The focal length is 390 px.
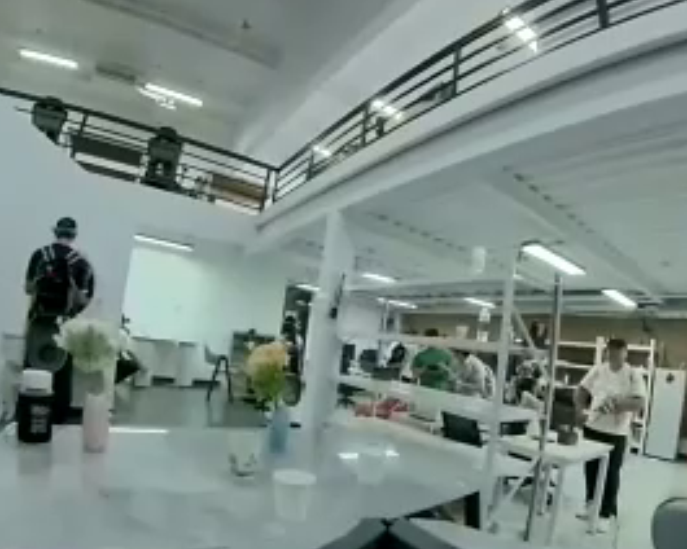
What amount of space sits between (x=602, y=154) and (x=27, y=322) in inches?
176.57

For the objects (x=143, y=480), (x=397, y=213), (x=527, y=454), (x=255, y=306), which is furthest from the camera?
(x=255, y=306)

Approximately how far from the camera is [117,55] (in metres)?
5.346

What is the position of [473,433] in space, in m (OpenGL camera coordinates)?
(1.090, -1.346, -3.013)

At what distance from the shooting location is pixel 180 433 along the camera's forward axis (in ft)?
3.324

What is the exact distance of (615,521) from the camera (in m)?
2.471

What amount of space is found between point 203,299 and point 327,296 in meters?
2.563

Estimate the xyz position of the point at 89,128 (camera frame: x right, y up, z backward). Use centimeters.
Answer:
(-340.7, 202.1, -481.9)

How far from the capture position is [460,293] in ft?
9.957

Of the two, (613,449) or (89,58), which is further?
(89,58)

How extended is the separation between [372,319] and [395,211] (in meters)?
1.258

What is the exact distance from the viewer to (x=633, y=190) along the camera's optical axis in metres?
2.847

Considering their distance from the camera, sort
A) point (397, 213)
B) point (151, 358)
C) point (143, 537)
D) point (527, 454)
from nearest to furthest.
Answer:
point (143, 537) → point (527, 454) → point (397, 213) → point (151, 358)

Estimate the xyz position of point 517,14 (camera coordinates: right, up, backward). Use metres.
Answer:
(1.259, 2.041, -2.599)

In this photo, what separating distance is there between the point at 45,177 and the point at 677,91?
15.382 feet

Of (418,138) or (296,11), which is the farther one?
(296,11)

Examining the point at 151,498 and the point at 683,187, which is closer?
the point at 151,498

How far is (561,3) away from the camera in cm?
236.0

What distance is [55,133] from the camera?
4489mm

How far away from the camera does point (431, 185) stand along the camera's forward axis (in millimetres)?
3103

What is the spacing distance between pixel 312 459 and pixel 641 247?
481.0 centimetres

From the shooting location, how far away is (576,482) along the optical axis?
3364 mm

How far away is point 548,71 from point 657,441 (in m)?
6.326
